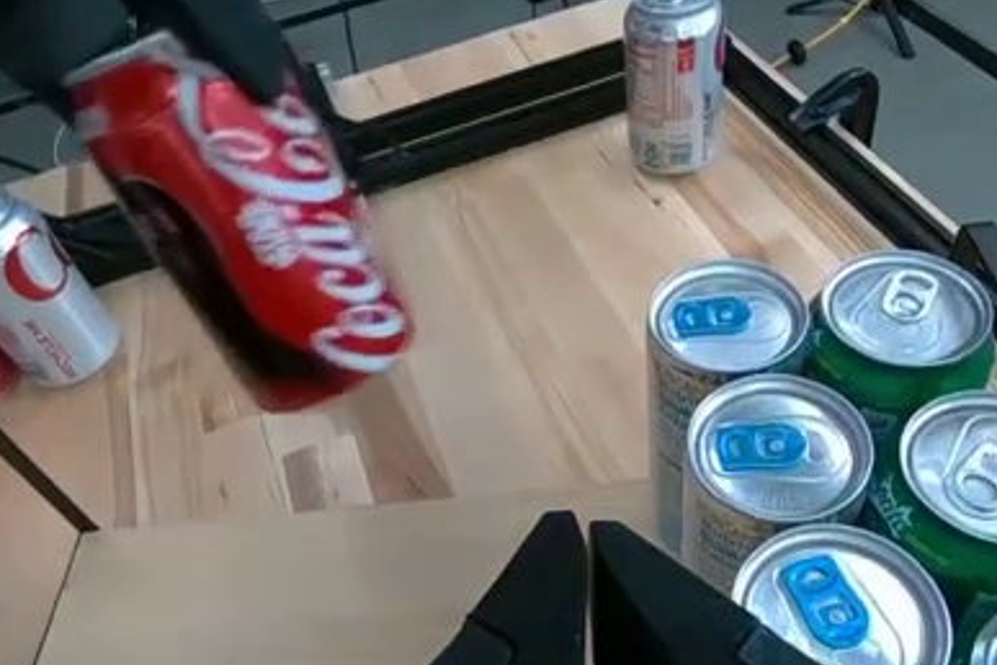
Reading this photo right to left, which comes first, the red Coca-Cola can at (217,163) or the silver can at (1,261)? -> the red Coca-Cola can
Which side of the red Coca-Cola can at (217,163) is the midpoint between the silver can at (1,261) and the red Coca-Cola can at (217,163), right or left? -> left
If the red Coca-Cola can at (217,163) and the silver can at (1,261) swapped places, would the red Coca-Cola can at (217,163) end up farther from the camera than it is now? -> yes
